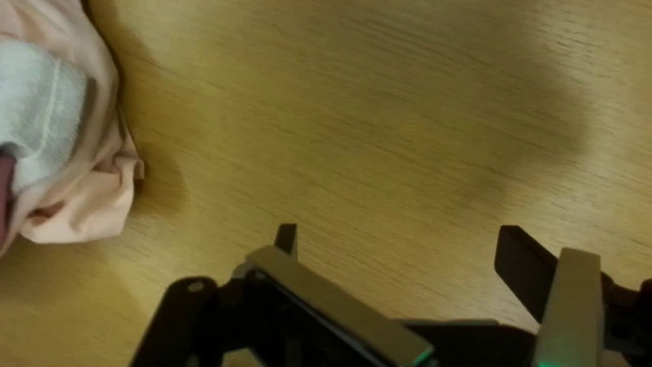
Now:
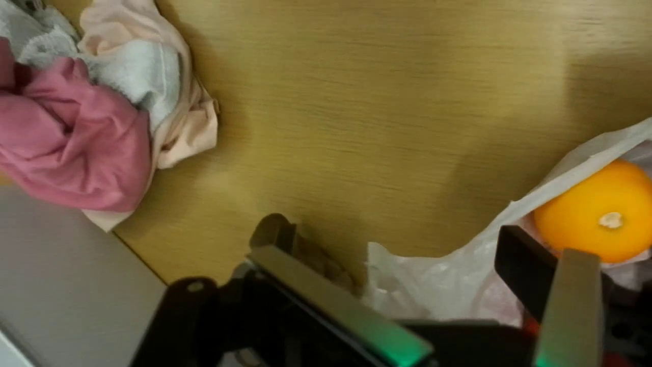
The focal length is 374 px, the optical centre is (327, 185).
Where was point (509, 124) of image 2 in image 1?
hidden
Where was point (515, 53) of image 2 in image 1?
[613, 246]
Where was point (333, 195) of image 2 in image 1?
hidden
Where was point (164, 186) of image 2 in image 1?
[36, 251]
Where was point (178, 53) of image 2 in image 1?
[90, 81]
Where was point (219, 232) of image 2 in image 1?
[103, 340]
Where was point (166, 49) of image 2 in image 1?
[68, 75]
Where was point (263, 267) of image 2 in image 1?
on the gripper
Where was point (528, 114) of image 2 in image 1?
hidden
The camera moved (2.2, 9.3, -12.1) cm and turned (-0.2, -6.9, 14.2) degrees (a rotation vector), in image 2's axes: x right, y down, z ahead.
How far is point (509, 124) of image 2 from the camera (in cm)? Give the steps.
Match in image 1: hidden, so can't triangulate
Depth by eye ≈ 30.2 cm
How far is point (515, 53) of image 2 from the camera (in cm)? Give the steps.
Match in image 1: (613, 246)
Lens distortion: small
Corrected for the turn = (613, 246) rotated by (0.2, 6.9, -14.2) degrees = (699, 165)
Parallax in x = 699 - 515 = 184 px
Pixels from centre = 699 - 327 = 372 px
Depth = (focal length · move right - pixels from centre · move ahead) / parallax = (374 · 2.2 - 372 · (-12.1)) / 184 = (822.8 - (-4501.2)) / 184 = 5324 / 184 = 28.9 cm
